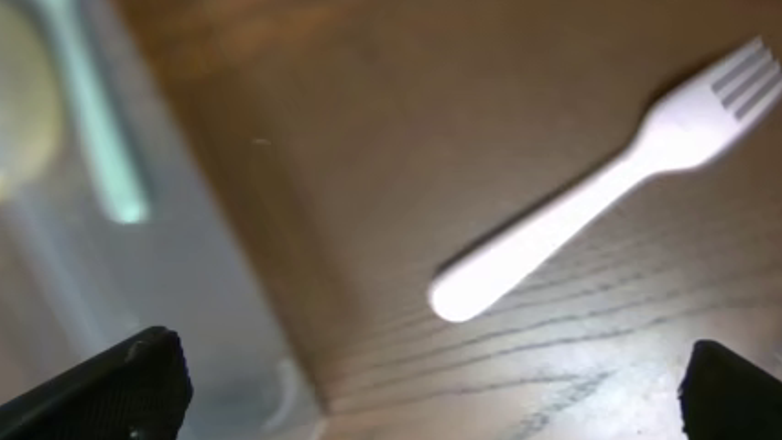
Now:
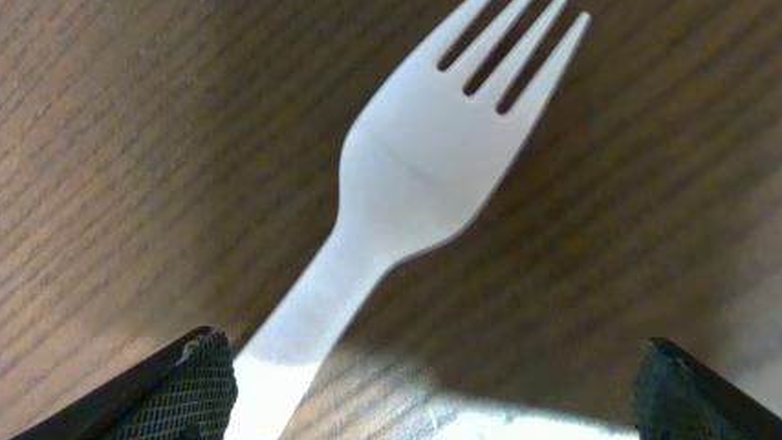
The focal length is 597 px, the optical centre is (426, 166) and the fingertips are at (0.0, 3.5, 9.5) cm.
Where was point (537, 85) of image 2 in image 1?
[756, 108]
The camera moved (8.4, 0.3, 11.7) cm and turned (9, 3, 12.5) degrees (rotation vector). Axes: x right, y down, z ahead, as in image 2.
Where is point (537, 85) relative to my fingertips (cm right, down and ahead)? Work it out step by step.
Match in image 1: (756, 108)
Lens distortion: small
Corrected for the turn = (756, 108) rotated by (-9, -3, -12.5) degrees = (704, 137)
Shift in x = 704 − 537 = 167 px
Pixels from centre = 704 − 426 = 278 px
Depth = (focal length × move right − pixels from centre × move ahead) ÷ shift = (597 × 8.4 − 278 × 11.7) ÷ 167 = (5014.8 − 3252.6) ÷ 167 = 1762.2 ÷ 167 = 10.6 cm
Right of the camera = (x − centre x) × depth ÷ focal length = (537 − 426) × 10.6 ÷ 597 = 2.0 cm
Down from the camera = (y − centre y) × depth ÷ focal length = (85 − 166) × 10.6 ÷ 597 = -1.4 cm
From the fingertips = (right, down, depth) − fingertips = (2.0, -1.4, 10.6) − (0.0, 3.5, 9.5) = (2.0, -4.9, 1.1) cm
Between the fingers? no
